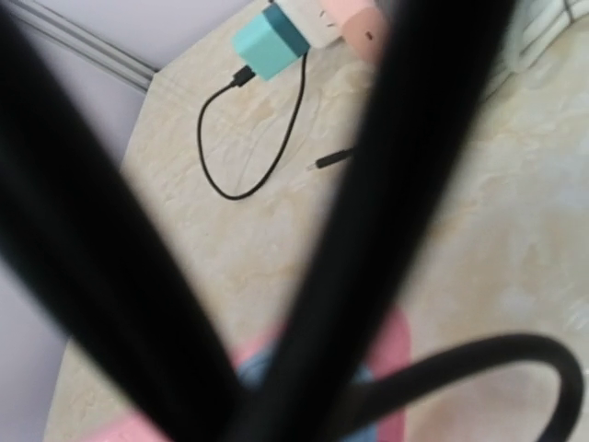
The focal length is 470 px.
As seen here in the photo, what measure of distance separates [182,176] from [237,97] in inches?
3.99

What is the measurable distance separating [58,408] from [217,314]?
335 millimetres

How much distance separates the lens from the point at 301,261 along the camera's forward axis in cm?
30.3

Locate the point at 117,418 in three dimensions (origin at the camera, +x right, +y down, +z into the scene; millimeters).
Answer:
(-162, 185, 407)

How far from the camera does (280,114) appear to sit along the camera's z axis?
1.276 ft

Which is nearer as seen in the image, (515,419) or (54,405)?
(515,419)

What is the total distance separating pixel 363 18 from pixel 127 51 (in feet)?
1.752

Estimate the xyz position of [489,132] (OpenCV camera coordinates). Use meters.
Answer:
(0.104, -0.047, 0.232)

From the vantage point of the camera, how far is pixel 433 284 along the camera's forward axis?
22.6 centimetres

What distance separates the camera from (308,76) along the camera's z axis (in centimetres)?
37.8

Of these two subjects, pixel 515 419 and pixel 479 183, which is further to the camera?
pixel 479 183

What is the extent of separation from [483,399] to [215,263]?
0.798 ft

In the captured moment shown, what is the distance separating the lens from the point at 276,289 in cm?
31.1

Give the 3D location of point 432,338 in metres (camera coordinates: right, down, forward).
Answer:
(0.068, 0.056, 0.215)

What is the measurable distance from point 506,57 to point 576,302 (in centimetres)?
12.6

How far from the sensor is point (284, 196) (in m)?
0.342

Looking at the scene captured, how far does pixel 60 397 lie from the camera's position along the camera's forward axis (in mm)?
533

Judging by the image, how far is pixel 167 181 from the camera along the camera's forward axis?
50.9 centimetres

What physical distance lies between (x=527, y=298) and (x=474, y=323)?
0.027m

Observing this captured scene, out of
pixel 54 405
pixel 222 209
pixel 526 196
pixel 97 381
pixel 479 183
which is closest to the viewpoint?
pixel 526 196

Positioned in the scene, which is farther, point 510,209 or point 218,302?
point 218,302

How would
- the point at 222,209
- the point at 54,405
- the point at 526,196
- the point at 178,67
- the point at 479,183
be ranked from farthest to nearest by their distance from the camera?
the point at 178,67, the point at 54,405, the point at 222,209, the point at 479,183, the point at 526,196

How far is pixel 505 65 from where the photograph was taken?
0.741ft
